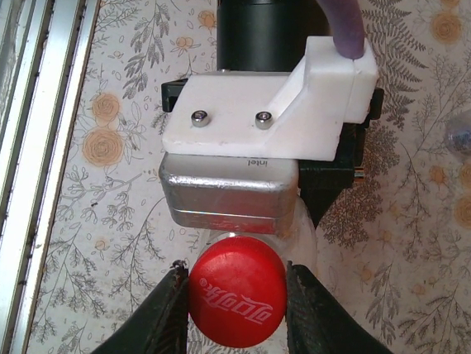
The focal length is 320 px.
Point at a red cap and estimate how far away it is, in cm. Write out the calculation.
Pixel: (237, 299)
Opposite edges: (237, 236), (237, 347)
Size in the image = 347 - 236 = 111 px
True size ≈ 3.3 cm
Distance = focal length * true size / size in the image = 320 * 3.3 / 111 = 9.5 cm
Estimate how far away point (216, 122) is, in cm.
9.9
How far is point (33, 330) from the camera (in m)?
0.301
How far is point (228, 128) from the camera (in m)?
0.097
